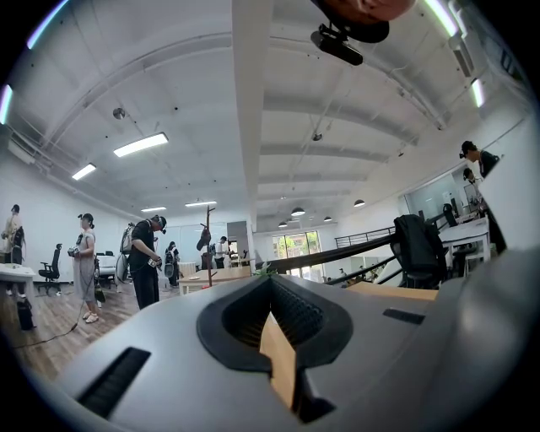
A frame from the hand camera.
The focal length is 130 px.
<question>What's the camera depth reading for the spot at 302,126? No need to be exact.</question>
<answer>roughly 2.5m</answer>
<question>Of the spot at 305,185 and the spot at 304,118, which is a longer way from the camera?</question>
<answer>the spot at 305,185</answer>
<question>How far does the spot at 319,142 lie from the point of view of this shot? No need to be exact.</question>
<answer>roughly 3.1m</answer>
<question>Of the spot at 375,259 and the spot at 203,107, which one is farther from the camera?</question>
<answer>the spot at 375,259</answer>
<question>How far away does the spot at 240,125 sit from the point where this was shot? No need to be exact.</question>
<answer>roughly 1.0m</answer>
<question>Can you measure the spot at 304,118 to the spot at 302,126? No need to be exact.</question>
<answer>roughly 0.2m</answer>
